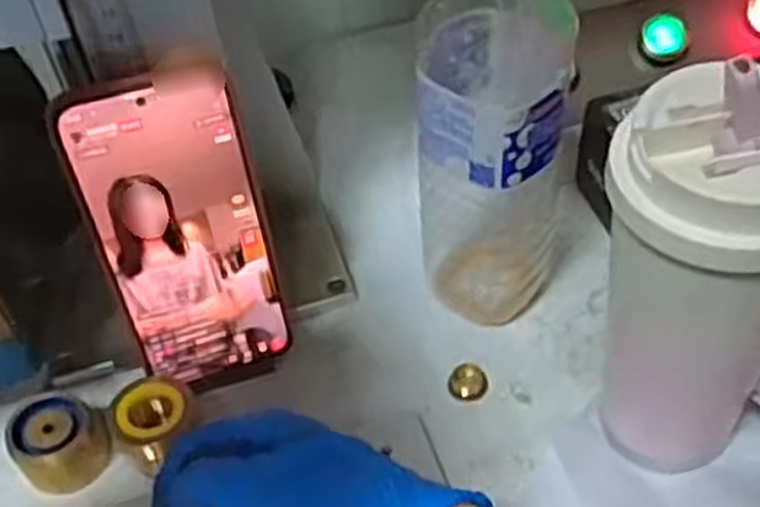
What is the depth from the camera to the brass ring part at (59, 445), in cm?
45.9
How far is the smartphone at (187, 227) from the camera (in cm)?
44.3
